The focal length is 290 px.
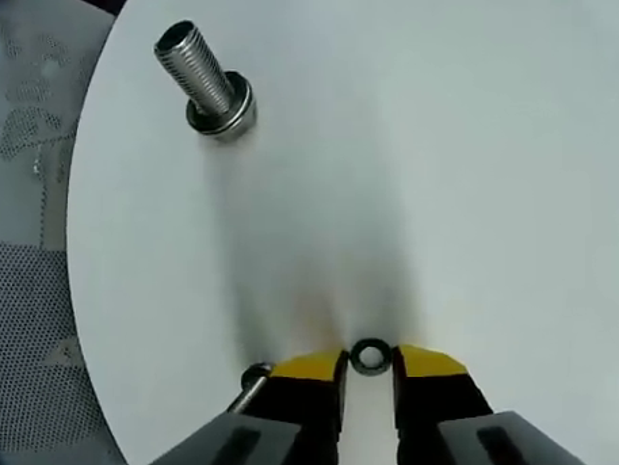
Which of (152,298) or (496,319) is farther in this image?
(152,298)

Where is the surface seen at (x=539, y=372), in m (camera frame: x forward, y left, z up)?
(0.106, -0.123, -0.081)

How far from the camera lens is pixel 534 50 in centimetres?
12.8

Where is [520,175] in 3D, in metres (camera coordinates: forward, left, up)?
(0.121, -0.112, 0.031)

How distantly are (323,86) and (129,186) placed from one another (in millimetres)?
131

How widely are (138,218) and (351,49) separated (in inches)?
6.27

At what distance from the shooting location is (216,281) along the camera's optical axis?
0.136m

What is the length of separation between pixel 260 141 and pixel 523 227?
0.476 feet

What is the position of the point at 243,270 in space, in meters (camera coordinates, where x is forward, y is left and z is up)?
(0.135, 0.032, -0.018)

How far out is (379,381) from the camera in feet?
0.393

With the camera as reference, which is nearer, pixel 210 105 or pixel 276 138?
pixel 210 105

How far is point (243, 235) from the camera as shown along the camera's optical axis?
13.7 cm

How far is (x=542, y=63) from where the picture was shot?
12.6 cm

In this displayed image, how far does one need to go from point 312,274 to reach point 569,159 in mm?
169

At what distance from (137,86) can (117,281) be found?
0.136m

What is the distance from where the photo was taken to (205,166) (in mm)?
145

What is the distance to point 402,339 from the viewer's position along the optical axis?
121mm

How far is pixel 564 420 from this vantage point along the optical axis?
3.79 inches

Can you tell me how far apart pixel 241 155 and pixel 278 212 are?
0.037m

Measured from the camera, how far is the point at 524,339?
0.363 feet
